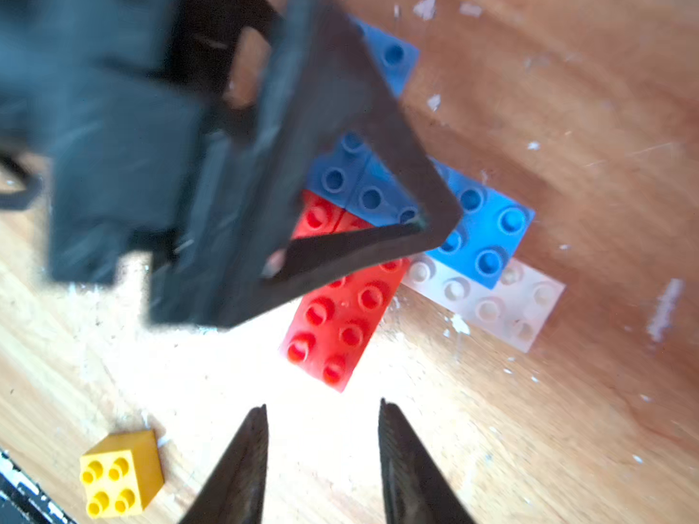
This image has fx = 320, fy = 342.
Question: Which way and how far, on each of its three axes, should the hand travel to reach the yellow brick at [120, 467]?
Answer: left: 11.1 cm; down: 9.1 cm; forward: 4.1 cm

Question: For the white lego brick at [510, 309], what's the left/right correction for the gripper?
Answer: right: 9.4 cm

Question: How far in front of the end effector tip, along its axis, is the white lego brick at [510, 309]?
Answer: approx. 7.1 cm

